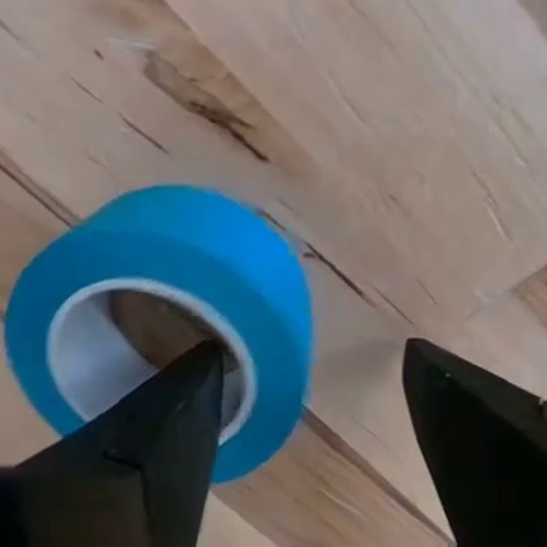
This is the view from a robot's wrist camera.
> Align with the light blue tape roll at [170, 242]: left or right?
left
